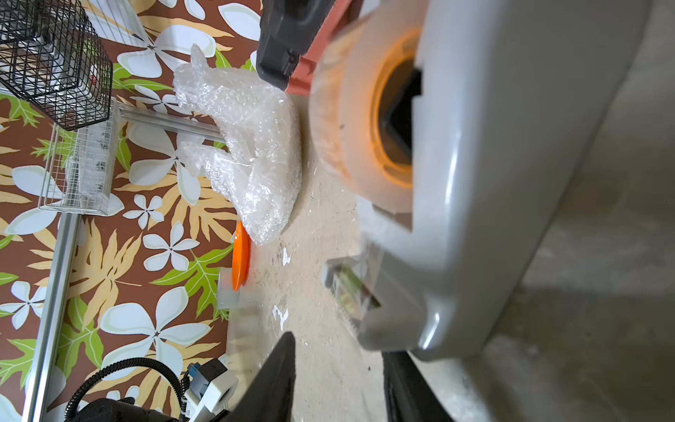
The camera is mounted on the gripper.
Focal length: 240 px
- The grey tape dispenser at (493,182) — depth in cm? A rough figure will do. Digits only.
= 6
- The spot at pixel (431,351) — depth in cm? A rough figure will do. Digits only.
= 7
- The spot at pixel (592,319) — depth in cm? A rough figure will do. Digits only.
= 6
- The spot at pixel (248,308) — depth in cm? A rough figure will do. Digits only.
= 46
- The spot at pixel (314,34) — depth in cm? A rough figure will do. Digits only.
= 17
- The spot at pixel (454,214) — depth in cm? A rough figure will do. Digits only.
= 6
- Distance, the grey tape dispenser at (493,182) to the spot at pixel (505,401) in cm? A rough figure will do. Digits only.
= 7
